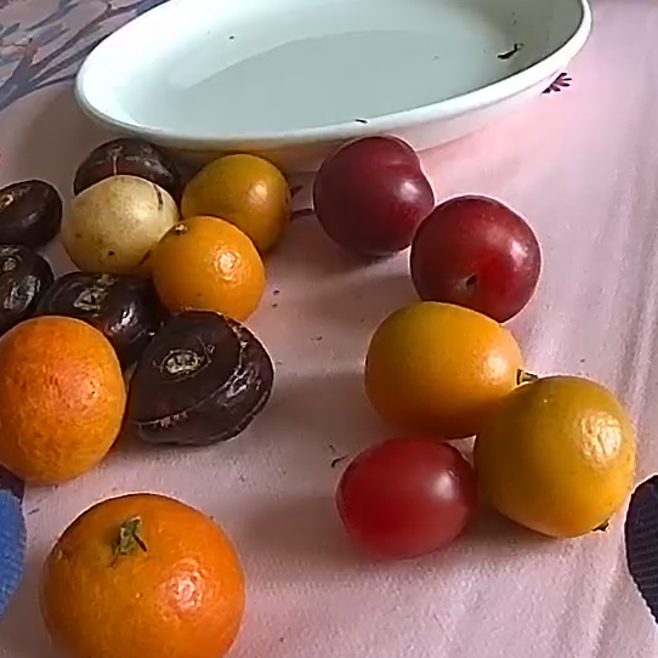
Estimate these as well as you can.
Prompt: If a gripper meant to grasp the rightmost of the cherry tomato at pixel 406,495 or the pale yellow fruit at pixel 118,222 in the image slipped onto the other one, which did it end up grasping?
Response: the pale yellow fruit

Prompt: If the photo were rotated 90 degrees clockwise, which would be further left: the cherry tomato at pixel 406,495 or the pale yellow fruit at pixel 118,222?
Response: the cherry tomato

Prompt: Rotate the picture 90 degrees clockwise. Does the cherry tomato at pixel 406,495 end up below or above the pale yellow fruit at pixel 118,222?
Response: below

